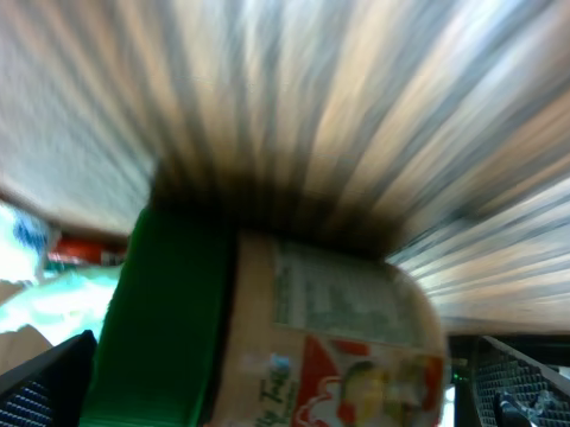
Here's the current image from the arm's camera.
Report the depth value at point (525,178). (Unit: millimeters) 63
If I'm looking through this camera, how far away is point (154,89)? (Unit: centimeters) 5.6
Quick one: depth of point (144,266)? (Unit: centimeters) 8.4
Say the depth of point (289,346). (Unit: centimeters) 8.3
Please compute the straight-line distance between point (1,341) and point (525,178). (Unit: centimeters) 100.3
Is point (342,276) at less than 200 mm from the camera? Yes
